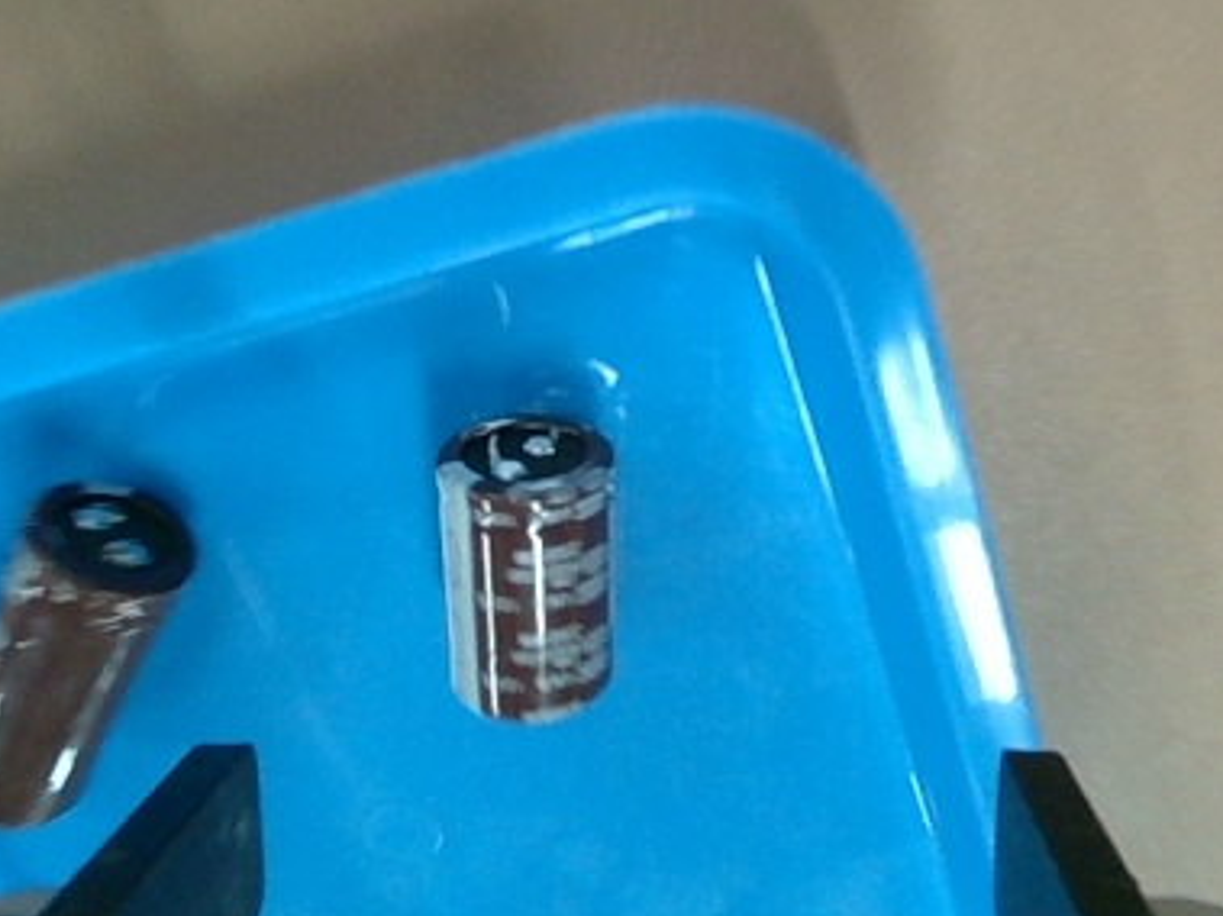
**Question:** Whats the length of the electrolytic capacitor
**Answer:** 0.054 m

**Question:** Can I get the width of the electrolytic capacitor?
**Answer:** 0.028 m

**Question:** What's the z-distance of the electrolytic capacitor from the camera?
**Answer:** 0.212 m

